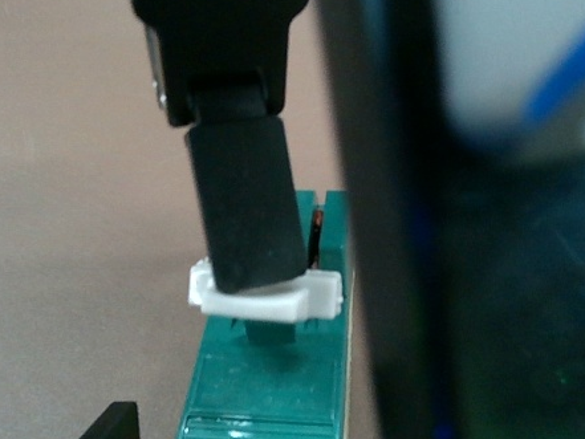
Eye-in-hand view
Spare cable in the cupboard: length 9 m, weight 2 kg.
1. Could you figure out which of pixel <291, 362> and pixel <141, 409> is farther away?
Pixel <141, 409>.
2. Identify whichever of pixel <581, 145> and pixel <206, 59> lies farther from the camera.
Pixel <206, 59>.
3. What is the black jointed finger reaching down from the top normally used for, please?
Gripping and holding objects
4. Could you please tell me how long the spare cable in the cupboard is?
The spare cable in the cupboard is 9 m long.
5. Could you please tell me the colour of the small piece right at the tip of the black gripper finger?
White
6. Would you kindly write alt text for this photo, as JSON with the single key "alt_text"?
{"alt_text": "Close-up of a black gripper finger over a small component on a narrow block, with a blurry dark shape on the right."}
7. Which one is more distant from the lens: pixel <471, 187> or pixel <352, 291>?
Pixel <352, 291>.
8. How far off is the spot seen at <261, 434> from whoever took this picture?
~12.6 centimetres.
